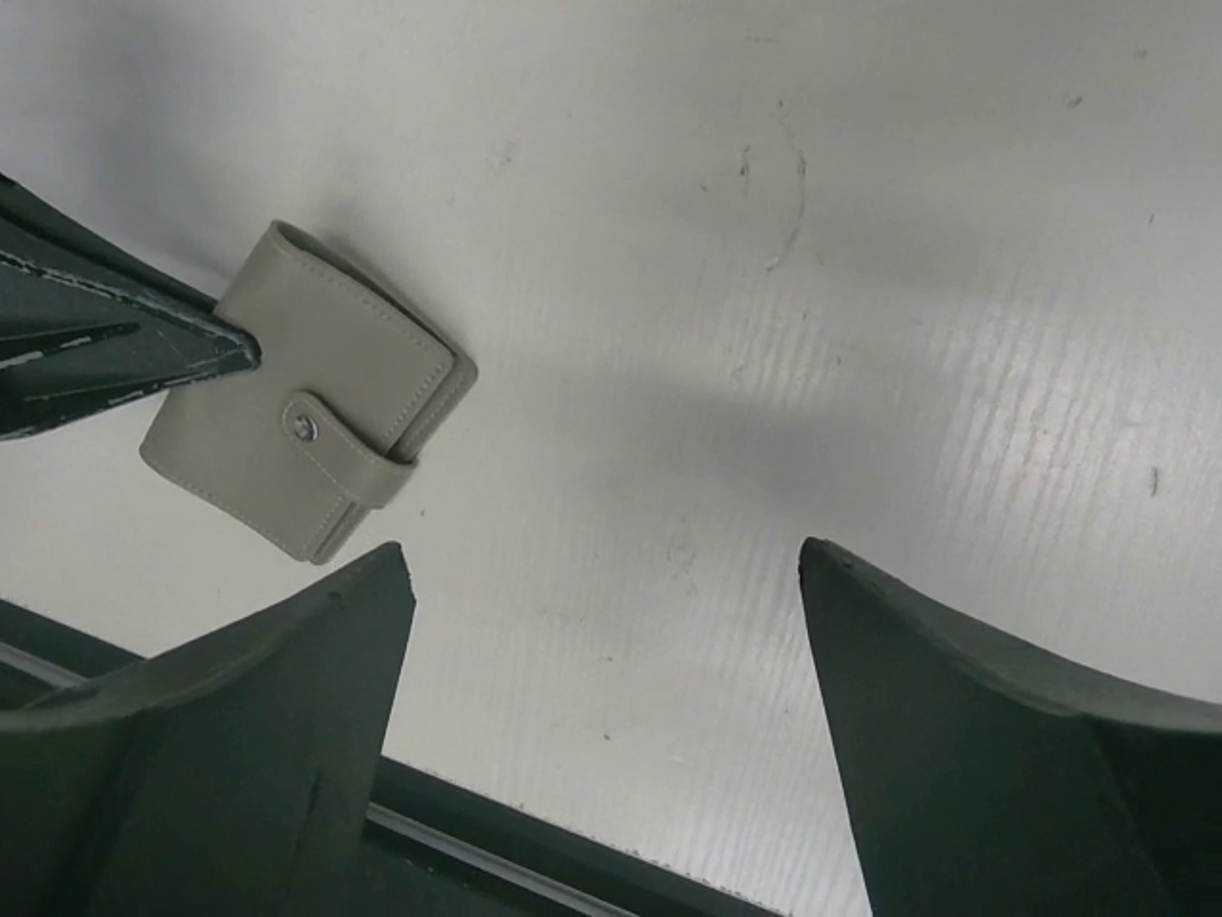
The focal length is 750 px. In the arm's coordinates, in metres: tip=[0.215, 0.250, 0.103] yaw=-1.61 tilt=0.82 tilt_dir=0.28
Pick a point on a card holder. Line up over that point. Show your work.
Card holder: pixel (306, 390)
Where the gripper would land: (708, 481)
Offset right in the image ≈ -0.133 m
Offset up in the image ≈ 0.029 m
Image right, in the arm's axes = (cos(yaw), sin(yaw)) = (cos(-1.61), sin(-1.61)) = (-0.039, -0.999)
Image up, in the arm's axes = (-sin(yaw), cos(yaw)) = (0.999, -0.039)
Move = offset right × image right + offset up × image up = -0.133 × (-0.039, -0.999) + 0.029 × (0.999, -0.039) = (0.034, 0.132) m
New position = tip + move = (0.215, 0.250) + (0.034, 0.132) = (0.249, 0.382) m
Distance to move = √(0.034² + 0.132²) = 0.136 m
Lined up already (within 0.02 m)? 0.136 ≥ 0.02, so no
